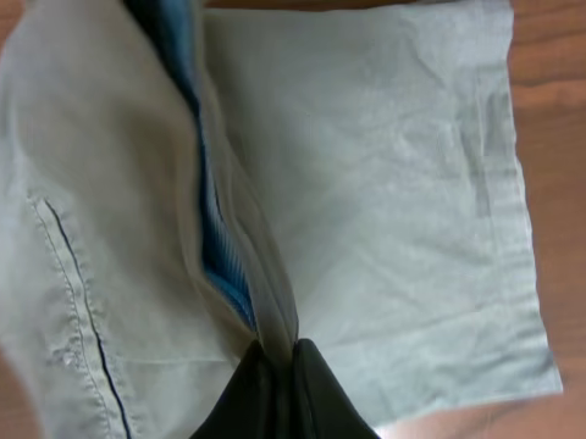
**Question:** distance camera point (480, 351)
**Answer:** Around 0.275 metres.

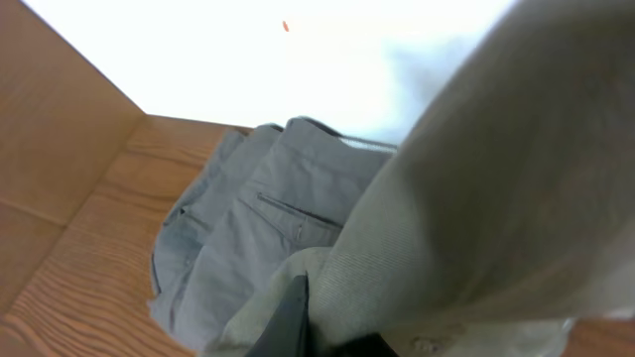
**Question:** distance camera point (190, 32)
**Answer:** Around 0.308 metres.

